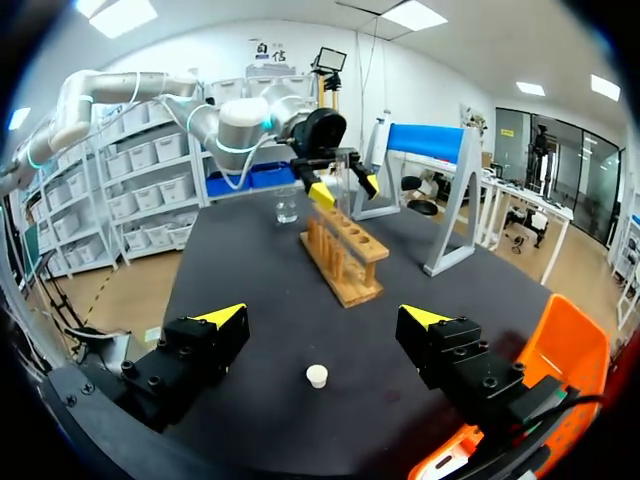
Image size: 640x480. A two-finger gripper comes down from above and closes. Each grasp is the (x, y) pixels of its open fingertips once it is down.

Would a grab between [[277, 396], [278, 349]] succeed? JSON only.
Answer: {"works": false, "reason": "misses"}

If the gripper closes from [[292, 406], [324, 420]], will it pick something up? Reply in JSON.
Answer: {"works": false, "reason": "misses"}

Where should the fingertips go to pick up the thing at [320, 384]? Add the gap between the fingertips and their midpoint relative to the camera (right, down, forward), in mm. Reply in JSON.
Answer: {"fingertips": [[299, 382], [337, 377]], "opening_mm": 43, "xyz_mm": [-7, 163, 192]}

